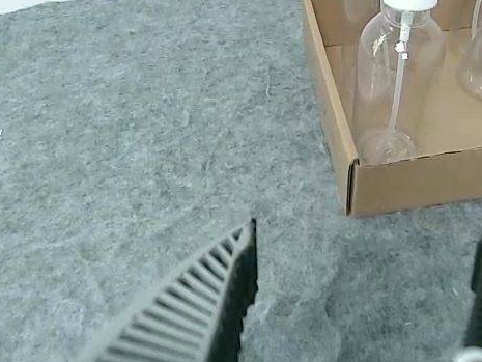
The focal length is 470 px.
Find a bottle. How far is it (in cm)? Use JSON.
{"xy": [402, 43], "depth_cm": 21.7}
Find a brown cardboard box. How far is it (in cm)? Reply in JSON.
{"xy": [466, 165], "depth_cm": 22.9}
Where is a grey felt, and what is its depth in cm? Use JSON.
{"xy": [148, 115], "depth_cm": 30.1}
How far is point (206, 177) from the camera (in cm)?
26.7
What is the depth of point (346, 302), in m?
0.22
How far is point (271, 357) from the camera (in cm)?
20.6
